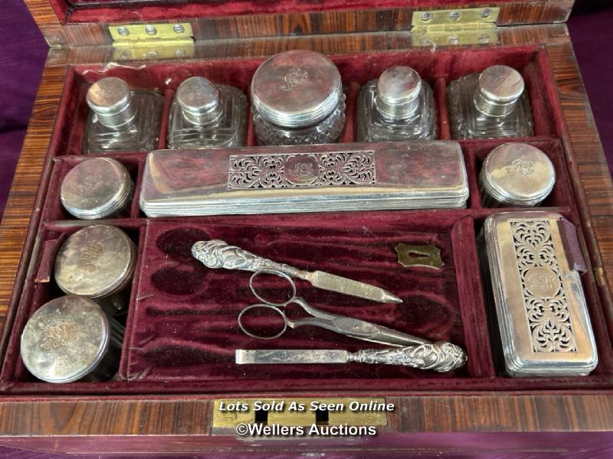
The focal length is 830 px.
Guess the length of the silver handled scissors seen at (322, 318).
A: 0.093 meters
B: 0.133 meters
A: 0.093 meters
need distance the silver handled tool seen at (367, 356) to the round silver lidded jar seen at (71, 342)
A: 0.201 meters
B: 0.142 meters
B: 0.142 meters
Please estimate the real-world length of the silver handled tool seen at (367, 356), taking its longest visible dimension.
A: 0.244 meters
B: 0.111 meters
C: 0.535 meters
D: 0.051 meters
B: 0.111 meters
